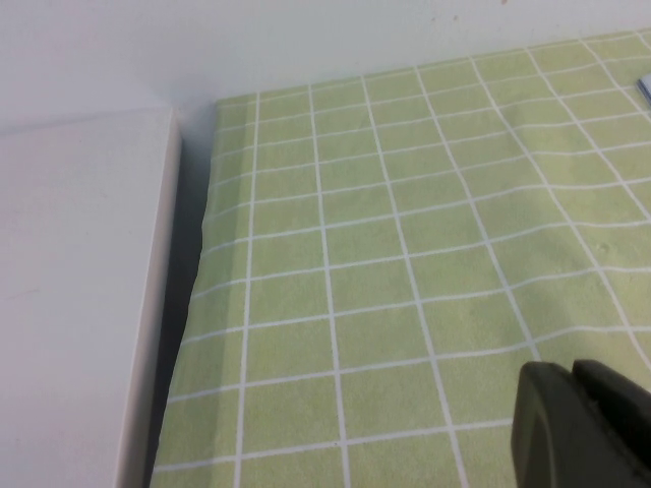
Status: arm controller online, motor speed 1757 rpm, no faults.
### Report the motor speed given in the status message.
1757 rpm

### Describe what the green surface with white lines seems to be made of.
It seems to be made of fabric.

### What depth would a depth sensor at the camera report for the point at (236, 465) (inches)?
I'd estimate 10.8 in.

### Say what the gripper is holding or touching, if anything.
The gripper doesn't appear to be holding anything.

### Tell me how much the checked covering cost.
Can't tell from the photo.

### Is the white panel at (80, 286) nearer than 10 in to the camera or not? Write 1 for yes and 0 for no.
0

